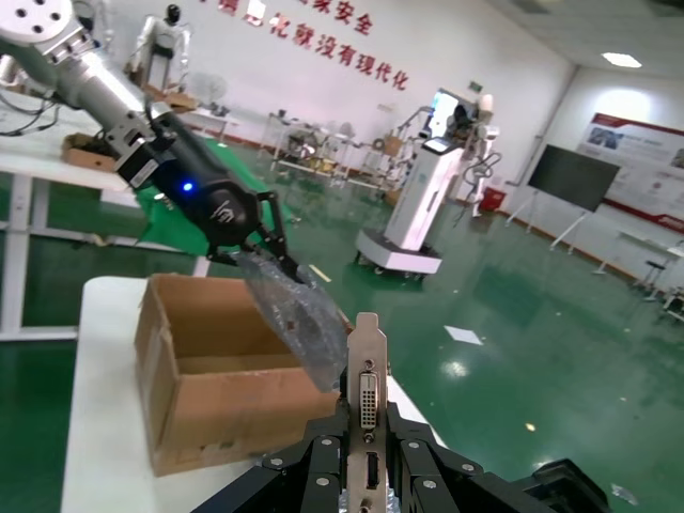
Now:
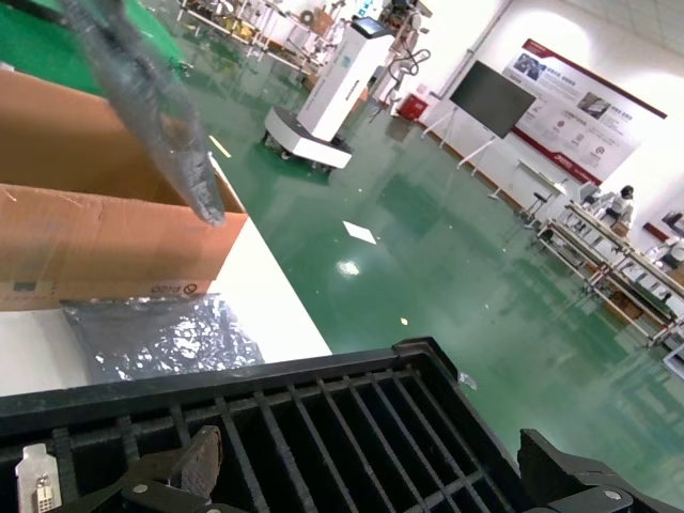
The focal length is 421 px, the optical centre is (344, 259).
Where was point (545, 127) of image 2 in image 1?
[640, 192]
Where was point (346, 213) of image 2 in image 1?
[446, 316]
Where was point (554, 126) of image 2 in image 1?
[649, 189]
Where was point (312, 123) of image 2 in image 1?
[400, 237]
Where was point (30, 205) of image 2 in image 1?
[237, 385]
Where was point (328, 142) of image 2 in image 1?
[417, 252]
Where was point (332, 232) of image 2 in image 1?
[436, 338]
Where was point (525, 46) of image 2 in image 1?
[594, 121]
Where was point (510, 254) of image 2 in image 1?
[636, 333]
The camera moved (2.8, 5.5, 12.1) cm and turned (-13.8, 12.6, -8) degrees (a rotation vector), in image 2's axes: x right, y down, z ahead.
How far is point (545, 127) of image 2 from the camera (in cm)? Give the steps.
Same point in image 1: (640, 192)
Lens distortion: small
Without the rotation = (640, 192) rotated by (13.8, -12.6, 8) degrees = (542, 131)
Shift in y = 131 - 127 = 4 px, too small to triangulate
Depth ≈ 700.4 cm
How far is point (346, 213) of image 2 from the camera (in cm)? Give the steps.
Same point in image 1: (446, 316)
Lens distortion: small
Without the rotation = (446, 316) rotated by (13.8, -12.6, 8) degrees = (349, 221)
Shift in y = 221 - 213 = 8 px, too small to triangulate
Depth ≈ 327.0 cm
